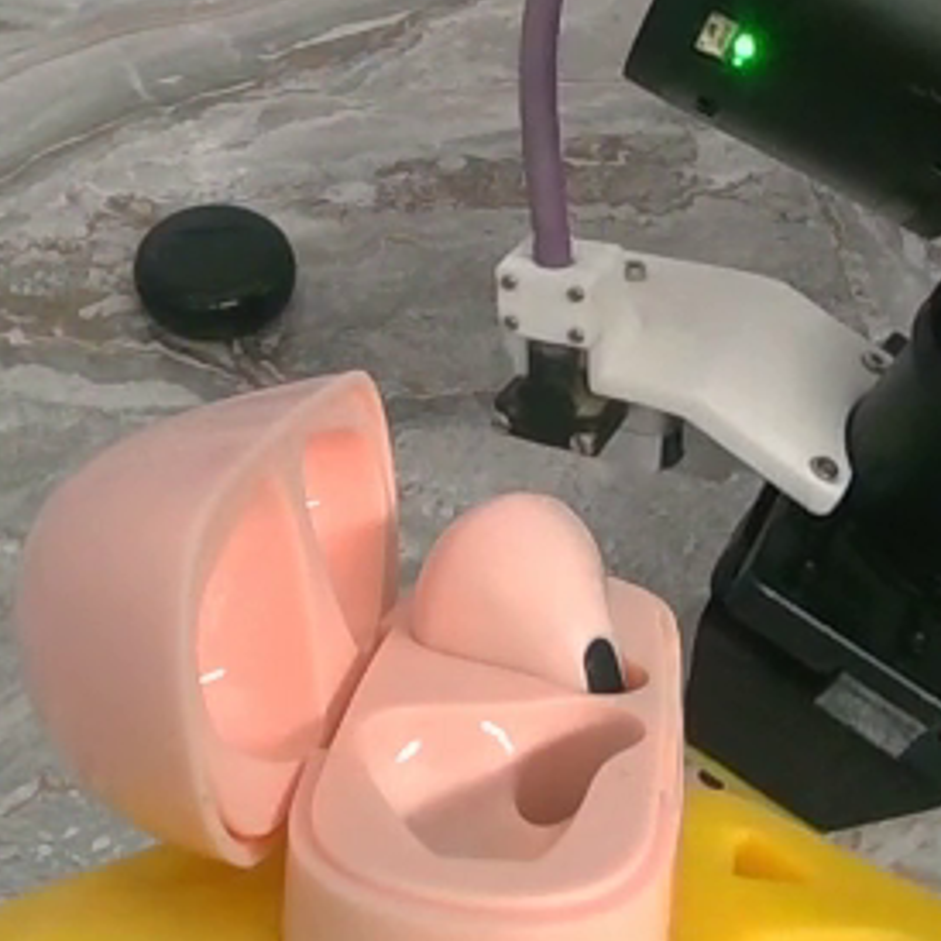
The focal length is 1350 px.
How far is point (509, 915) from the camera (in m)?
0.061
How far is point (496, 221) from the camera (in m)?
0.459
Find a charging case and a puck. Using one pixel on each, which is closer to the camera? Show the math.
Charging case: at (472, 928), depth ≈ 6.1 cm
Puck: at (218, 273), depth ≈ 40.5 cm
Comparison: 6.1 < 40.5
Answer: charging case
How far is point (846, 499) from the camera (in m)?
0.236
